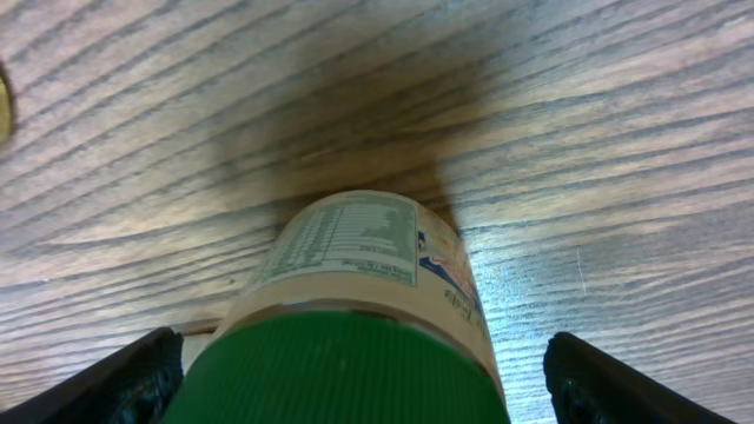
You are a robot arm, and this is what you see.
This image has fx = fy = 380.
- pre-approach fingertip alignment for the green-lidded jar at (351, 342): left 0.003 meters and up 0.029 meters
